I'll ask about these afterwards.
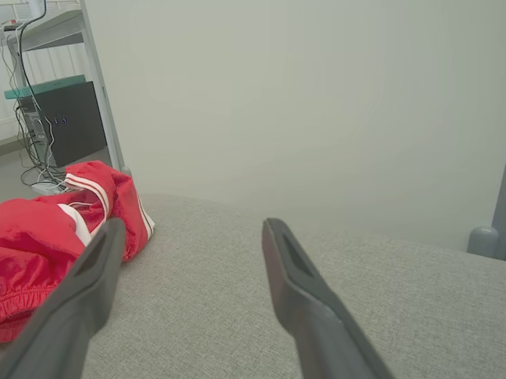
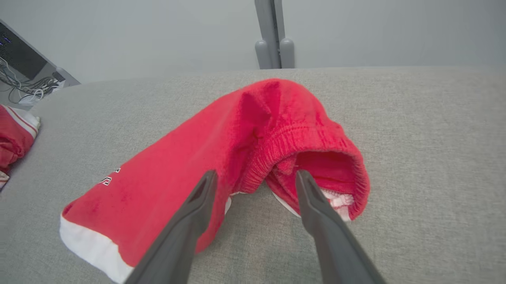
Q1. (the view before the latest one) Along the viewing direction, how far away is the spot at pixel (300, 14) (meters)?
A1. The spot at pixel (300, 14) sits about 0.645 m away.

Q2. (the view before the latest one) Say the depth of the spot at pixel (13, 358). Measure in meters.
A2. 0.053 m.

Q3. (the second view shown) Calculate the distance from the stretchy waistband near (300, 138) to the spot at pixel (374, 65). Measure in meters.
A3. Around 0.568 m.

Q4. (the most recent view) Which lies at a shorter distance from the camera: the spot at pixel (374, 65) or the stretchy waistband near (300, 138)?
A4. Pretty sure it's the stretchy waistband near (300, 138).

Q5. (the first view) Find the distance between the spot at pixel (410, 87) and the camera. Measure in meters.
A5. It's 0.608 m away.

